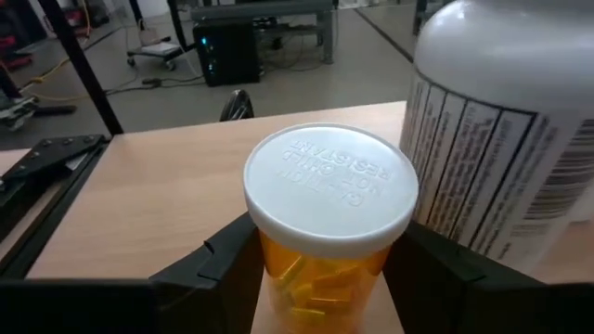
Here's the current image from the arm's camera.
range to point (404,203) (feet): 0.2
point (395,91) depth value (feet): 7.5
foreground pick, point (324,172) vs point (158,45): point (324,172)
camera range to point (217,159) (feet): 0.7
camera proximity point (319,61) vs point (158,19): point (319,61)
